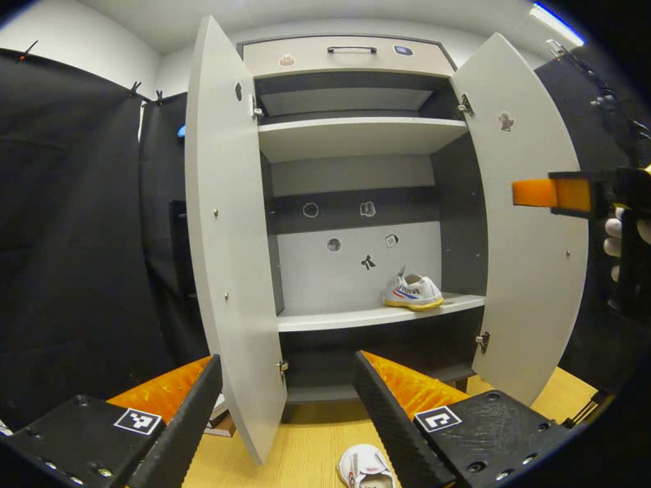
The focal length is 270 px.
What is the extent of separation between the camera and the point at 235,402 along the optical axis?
232 millimetres

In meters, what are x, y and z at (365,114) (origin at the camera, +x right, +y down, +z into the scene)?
(0.136, -0.456, 0.721)

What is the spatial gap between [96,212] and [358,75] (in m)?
0.949

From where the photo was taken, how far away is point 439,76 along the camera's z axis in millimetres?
476

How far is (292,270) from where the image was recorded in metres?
0.758

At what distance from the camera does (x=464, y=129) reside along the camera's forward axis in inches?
19.76

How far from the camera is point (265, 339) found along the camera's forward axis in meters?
0.393

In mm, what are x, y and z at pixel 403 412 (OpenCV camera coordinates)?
(34, 76, 81)

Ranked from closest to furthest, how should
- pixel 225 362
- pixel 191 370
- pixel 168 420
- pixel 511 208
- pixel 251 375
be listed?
pixel 168 420, pixel 191 370, pixel 225 362, pixel 251 375, pixel 511 208

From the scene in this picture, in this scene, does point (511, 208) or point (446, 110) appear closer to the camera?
point (511, 208)

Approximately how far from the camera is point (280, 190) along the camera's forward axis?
738 millimetres

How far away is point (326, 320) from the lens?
1.701 ft

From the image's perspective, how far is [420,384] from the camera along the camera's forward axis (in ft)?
0.334

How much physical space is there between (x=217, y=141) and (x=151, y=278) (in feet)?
3.117

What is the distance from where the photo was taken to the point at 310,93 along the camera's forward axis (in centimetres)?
57.6

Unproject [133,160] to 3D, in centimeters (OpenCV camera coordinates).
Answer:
(-79.6, -41.0, 83.0)

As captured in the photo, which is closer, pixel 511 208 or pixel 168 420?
pixel 168 420

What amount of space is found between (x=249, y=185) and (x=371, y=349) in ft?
1.931

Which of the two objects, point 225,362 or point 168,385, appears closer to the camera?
point 168,385

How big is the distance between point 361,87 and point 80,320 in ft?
3.760

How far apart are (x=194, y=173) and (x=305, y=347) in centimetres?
66.7

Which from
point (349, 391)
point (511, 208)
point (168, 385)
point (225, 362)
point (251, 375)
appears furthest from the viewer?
point (349, 391)

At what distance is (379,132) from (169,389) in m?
0.609
